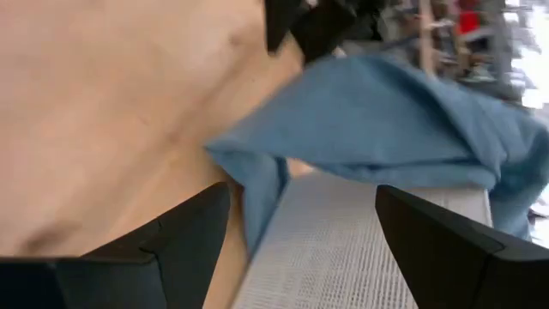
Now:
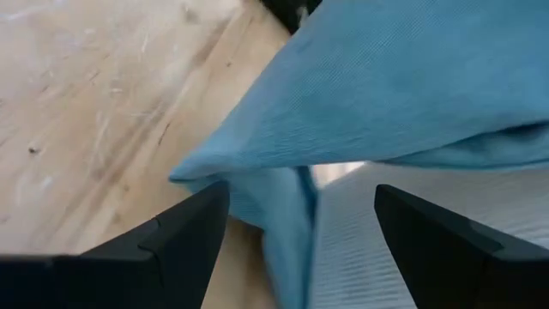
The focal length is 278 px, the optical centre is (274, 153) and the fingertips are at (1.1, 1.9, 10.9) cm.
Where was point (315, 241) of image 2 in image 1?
[277, 206]
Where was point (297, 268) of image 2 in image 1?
[261, 216]
